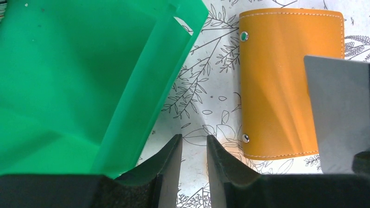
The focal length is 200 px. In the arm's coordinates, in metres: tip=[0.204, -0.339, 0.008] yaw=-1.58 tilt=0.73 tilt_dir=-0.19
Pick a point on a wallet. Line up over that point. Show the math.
Wallet: at (287, 84)
Where the gripper would land: (193, 137)
Gap right in the picture ≈ 0.064 m
Gap up in the picture ≈ 0.041 m
Picture right, in the arm's axes = (cos(yaw), sin(yaw)) = (cos(-1.58), sin(-1.58)) = (-0.009, -1.000)
Picture up, in the arm's axes = (-sin(yaw), cos(yaw)) = (1.000, -0.009)
Move = gap right · picture right + gap up · picture up = 0.064 · (-0.009, -1.000) + 0.041 · (1.000, -0.009) = (0.040, -0.064) m
Target = tip + move = (0.204, -0.339) + (0.040, -0.064) = (0.244, -0.403) m
Length of the move = √(0.040² + (-0.064)²) = 0.075 m
Lined up before the move (within 0.02 m)? 0.075 ≥ 0.02, so no
